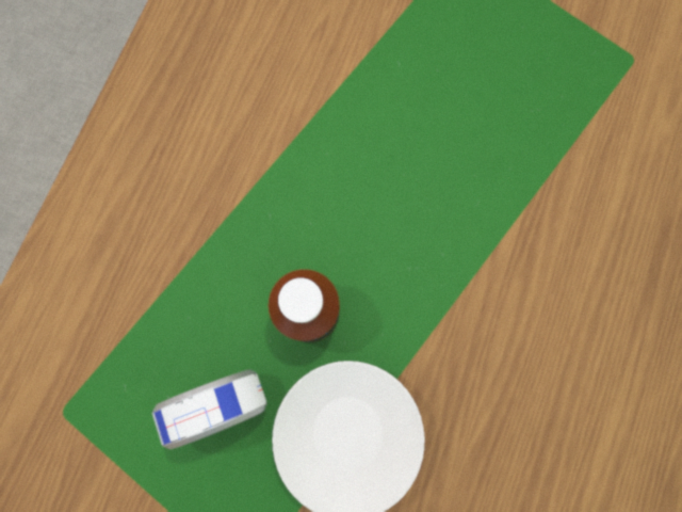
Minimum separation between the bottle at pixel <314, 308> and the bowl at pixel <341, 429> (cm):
2.2
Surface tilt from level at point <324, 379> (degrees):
45
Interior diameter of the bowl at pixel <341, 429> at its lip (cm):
12.1
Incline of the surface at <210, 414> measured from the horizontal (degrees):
12
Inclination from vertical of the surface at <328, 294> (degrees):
33
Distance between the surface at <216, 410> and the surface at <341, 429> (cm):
12.3
